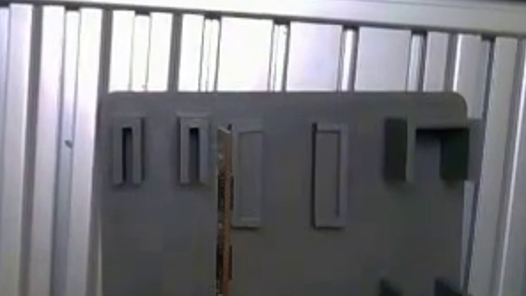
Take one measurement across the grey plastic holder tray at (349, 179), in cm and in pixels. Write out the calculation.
Physical span ≈ 20.5 cm
Edge pixels: (104, 252), (461, 257)
Apparent span = sqrt((461 - 104)^2 + (257 - 252)^2) = 357 px
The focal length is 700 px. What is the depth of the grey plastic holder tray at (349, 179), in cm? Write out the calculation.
Distance from the camera = focal length * physical span / apparent span = 700 * 20.5 / 357 = 40.2 cm
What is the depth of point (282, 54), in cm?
39.8
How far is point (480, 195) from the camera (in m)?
0.404
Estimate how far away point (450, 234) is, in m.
0.400
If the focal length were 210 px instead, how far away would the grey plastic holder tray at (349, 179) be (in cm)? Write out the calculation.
Distance from the camera = focal length * physical span / apparent span = 210 * 20.5 / 357 = 12.1 cm
